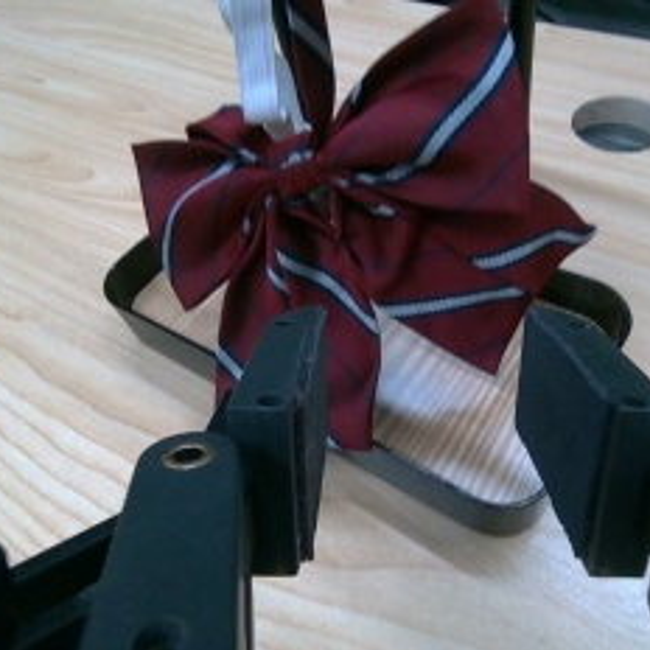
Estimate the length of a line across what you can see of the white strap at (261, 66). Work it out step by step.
Actual size ~ 1.4 cm
Endpoints: (238, 73), (284, 60)
Size in the image = sqrt((284 - 238)**2 + (73 - 60)**2) = 48 px
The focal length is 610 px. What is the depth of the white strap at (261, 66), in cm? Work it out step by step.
Depth = focal length * actual size / size in the image = 610 * 1.4 / 48 = 17.8 cm
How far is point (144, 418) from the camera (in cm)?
24.9
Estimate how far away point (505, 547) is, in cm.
20.3
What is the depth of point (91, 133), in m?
0.378
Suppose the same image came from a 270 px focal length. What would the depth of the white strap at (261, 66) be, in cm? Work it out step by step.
Depth = focal length * actual size / size in the image = 270 * 1.4 / 48 = 7.9 cm
